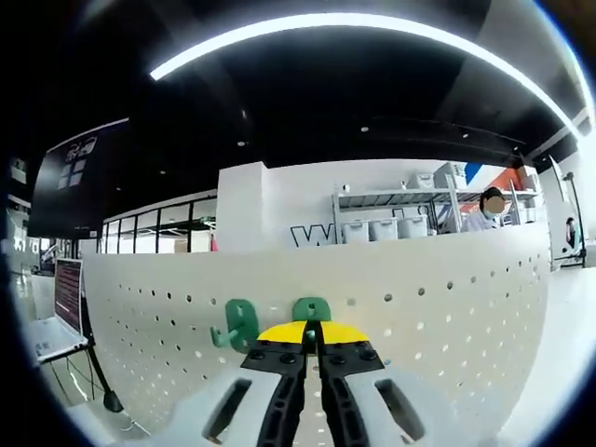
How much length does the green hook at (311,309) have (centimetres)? Roughly 2.4 cm at its longest.
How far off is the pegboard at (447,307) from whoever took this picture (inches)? About 4.4 in.
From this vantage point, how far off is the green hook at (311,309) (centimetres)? Its depth is about 12.1 cm.
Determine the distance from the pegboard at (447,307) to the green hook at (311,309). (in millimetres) Close to 101 mm.
